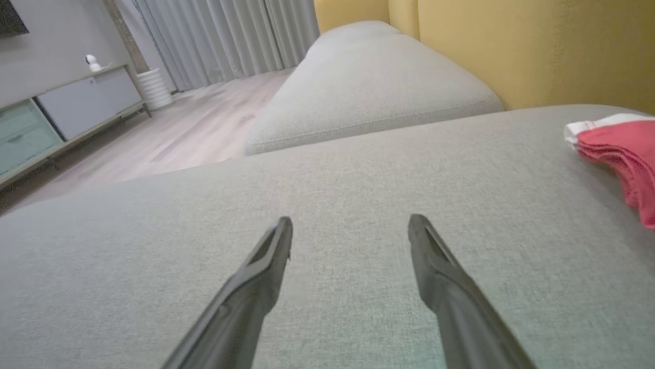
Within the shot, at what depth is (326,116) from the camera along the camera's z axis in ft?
1.957

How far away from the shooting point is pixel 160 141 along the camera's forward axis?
81.86 inches

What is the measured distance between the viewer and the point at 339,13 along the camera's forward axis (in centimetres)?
248.6

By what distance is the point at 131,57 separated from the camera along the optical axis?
301.5cm

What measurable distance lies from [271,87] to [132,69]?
1.440 m

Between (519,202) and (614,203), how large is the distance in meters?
0.064

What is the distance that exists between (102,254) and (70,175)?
84.44 inches

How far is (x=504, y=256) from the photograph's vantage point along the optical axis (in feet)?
0.577

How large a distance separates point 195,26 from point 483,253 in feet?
13.254

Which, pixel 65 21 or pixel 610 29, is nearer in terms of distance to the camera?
pixel 610 29

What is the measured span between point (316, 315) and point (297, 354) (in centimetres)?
2.4

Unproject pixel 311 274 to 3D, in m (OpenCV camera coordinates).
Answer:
(-0.011, 0.063, 0.198)

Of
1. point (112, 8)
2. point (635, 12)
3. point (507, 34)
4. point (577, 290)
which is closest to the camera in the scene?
point (577, 290)

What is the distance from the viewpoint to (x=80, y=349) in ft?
0.638

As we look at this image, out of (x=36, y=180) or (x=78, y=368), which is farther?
(x=36, y=180)

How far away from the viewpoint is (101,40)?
2.756 m

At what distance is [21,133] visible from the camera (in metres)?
1.770

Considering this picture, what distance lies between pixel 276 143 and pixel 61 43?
2880 mm

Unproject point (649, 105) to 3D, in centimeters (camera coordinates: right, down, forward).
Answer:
(53.6, -13.4, 43.3)

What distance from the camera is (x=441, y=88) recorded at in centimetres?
57.9

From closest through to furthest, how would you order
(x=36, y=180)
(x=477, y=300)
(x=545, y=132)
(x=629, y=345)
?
1. (x=477, y=300)
2. (x=629, y=345)
3. (x=545, y=132)
4. (x=36, y=180)

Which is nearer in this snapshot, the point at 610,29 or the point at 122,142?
the point at 610,29

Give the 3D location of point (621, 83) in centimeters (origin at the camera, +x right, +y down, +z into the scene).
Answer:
(46.7, -16.3, 42.2)
